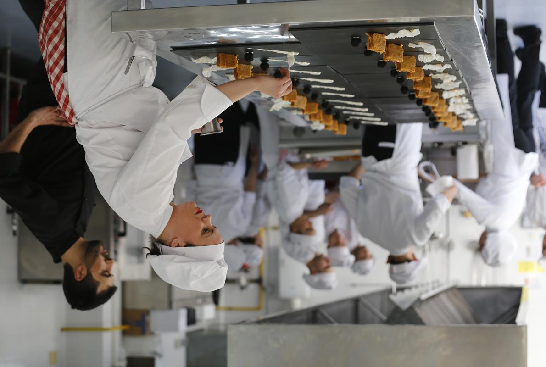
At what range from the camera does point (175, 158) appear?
185cm

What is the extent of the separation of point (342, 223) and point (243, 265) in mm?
1496

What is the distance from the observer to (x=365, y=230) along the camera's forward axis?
4309mm

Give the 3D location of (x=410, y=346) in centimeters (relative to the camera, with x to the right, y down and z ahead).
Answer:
(65, 77, 318)

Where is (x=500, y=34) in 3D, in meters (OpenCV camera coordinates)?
(1.41, -0.92, 4.17)

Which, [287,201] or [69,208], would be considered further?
[287,201]

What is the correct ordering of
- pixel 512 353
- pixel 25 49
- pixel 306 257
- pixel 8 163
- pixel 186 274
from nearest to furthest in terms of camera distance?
1. pixel 186 274
2. pixel 8 163
3. pixel 512 353
4. pixel 25 49
5. pixel 306 257

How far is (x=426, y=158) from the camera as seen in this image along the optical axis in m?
5.23

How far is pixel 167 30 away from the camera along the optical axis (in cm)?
188

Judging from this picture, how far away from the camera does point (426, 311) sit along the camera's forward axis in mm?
4988

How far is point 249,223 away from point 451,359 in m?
2.42

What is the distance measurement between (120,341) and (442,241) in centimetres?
413

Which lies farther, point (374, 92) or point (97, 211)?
point (97, 211)

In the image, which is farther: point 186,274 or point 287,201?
point 287,201

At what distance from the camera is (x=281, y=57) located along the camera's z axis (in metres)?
2.14

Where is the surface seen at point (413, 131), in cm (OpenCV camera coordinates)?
(80, -30, 383)

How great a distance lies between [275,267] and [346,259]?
249 cm

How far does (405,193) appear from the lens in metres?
3.99

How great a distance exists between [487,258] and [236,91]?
12.0 feet

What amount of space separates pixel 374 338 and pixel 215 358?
448 centimetres

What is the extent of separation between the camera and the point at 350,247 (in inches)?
275

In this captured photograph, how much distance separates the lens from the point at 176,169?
74.7 inches

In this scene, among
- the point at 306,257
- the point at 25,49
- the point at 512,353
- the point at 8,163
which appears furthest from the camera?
the point at 306,257
